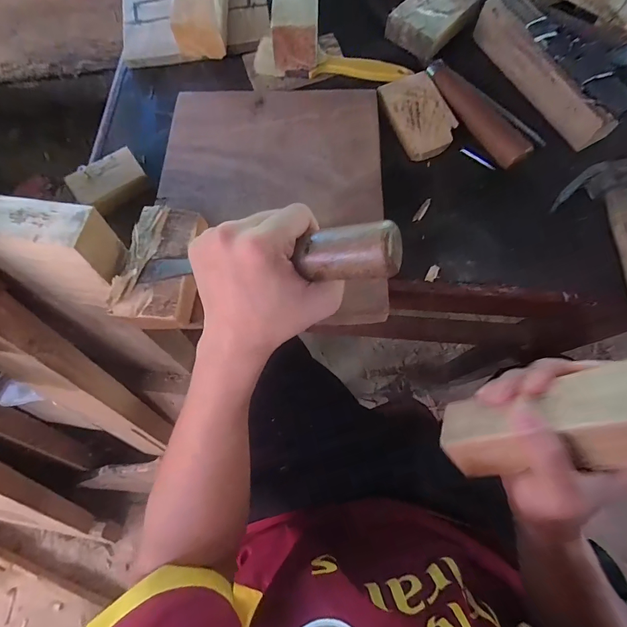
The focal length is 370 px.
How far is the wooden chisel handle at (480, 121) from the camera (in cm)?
39.1
